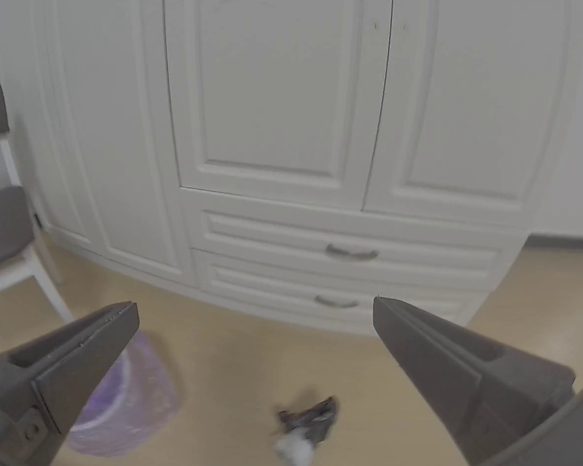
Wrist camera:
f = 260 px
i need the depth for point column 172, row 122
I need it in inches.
It's roughly 17.9 in from the lens.
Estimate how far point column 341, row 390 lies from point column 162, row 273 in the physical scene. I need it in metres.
Looks like 0.624 m.
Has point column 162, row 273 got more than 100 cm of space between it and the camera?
no
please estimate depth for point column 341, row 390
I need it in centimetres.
That's 65.4 cm.
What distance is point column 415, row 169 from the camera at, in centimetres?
It's 44.6 cm away.
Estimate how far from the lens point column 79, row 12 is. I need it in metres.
Depth: 0.301 m.
